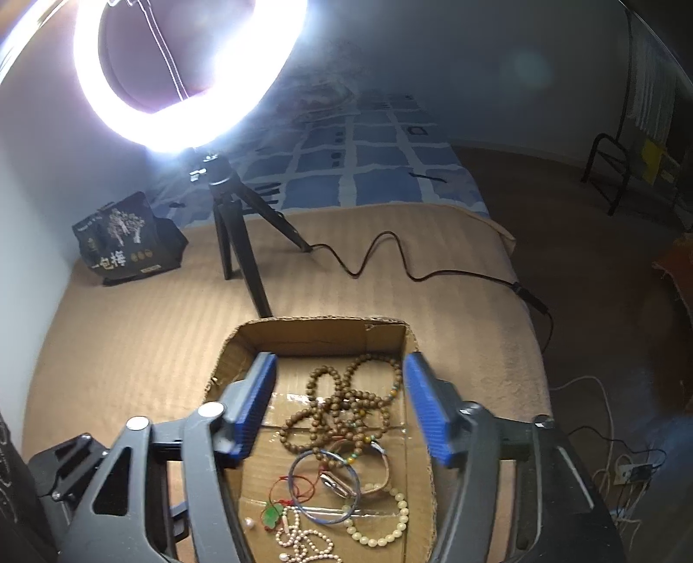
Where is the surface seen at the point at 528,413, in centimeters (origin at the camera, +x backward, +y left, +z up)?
(-20.3, -19.4, -13.0)

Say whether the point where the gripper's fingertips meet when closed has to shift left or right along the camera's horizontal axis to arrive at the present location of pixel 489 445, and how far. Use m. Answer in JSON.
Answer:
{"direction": "right", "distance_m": 0.039}

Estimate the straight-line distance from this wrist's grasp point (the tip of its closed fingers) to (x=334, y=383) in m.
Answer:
0.13

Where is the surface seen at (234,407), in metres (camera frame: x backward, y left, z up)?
(-0.079, 0.036, -0.040)

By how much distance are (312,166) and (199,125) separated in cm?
44.0

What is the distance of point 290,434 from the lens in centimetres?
22.1

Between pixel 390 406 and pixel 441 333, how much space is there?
0.10 m

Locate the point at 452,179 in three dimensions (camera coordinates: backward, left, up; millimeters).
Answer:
(-478, -225, 220)

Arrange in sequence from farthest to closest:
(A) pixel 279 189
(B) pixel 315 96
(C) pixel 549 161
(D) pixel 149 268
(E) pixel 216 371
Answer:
(C) pixel 549 161 > (B) pixel 315 96 > (A) pixel 279 189 > (D) pixel 149 268 > (E) pixel 216 371

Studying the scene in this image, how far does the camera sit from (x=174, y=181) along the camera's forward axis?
27.12 inches

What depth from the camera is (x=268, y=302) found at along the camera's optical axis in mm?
331

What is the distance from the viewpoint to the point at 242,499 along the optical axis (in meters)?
0.18

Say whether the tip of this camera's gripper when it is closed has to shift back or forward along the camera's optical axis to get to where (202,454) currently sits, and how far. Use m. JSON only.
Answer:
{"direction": "back", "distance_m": 0.076}

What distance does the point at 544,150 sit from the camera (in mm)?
1144

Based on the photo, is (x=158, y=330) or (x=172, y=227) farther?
(x=172, y=227)

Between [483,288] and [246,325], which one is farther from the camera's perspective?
[483,288]

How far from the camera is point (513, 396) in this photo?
218 mm

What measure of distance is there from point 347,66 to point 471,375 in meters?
0.92

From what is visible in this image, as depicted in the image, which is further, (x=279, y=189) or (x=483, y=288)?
(x=279, y=189)

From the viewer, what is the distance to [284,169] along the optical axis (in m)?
0.59

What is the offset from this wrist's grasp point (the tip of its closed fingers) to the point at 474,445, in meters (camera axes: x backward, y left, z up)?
(0.073, -0.035, -0.006)

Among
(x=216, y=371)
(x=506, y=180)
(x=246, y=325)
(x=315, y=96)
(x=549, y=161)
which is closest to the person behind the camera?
(x=216, y=371)

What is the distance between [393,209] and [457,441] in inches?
15.52

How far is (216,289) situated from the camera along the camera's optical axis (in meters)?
0.35

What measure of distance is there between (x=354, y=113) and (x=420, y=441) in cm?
100.2

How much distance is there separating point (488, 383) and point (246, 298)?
12.13 inches

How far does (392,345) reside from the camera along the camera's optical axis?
0.24 meters
